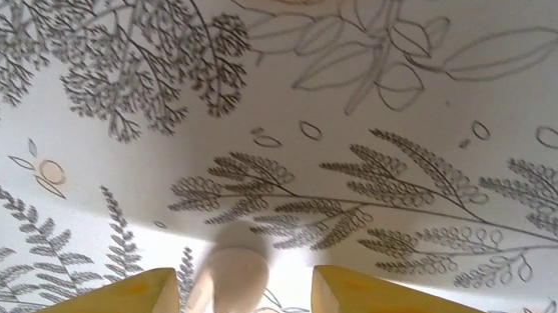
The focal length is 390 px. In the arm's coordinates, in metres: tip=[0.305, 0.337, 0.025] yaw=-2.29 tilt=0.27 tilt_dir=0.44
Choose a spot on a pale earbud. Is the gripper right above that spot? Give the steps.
Pale earbud: at (229, 280)
Where the gripper would land: (252, 263)
Offset right in the image ≈ -0.005 m
Offset up in the image ≈ -0.005 m
Image right, in the arm's axes = (cos(yaw), sin(yaw)) = (cos(-2.29), sin(-2.29)) = (-0.659, -0.752)
Image up, in the arm's axes = (-sin(yaw), cos(yaw)) = (0.752, -0.659)
Move = offset right · image right + offset up · image up = -0.005 · (-0.659, -0.752) + (-0.005) · (0.752, -0.659) = (0.000, 0.007) m
New position = tip + move = (0.305, 0.337) + (0.000, 0.007) = (0.305, 0.344) m
Length of the move = √(0.000² + 0.007²) = 0.007 m
Lined up (within 0.02 m)? 0.007 < 0.02, so yes
